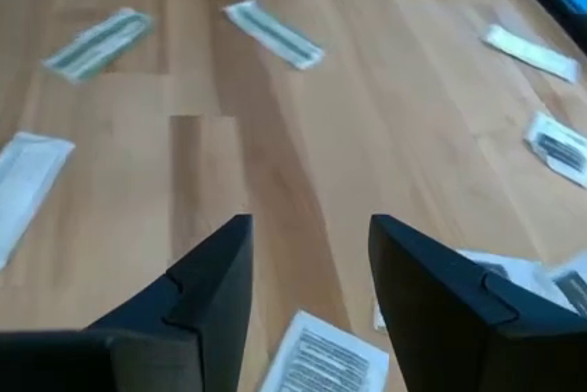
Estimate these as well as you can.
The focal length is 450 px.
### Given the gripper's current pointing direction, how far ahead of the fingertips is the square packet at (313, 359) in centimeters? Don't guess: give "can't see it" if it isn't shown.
Around 7.0 centimeters to go.

